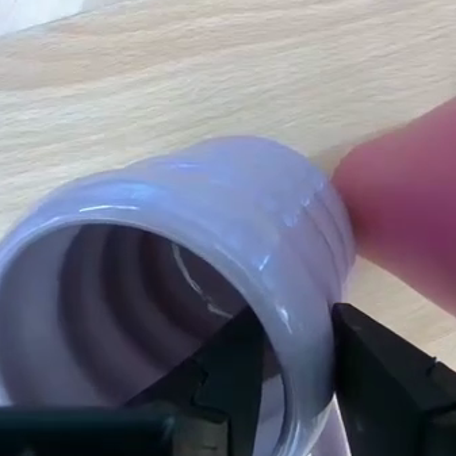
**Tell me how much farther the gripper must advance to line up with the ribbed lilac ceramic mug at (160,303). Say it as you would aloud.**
Four centimetres.

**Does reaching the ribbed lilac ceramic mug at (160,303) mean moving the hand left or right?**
Left.

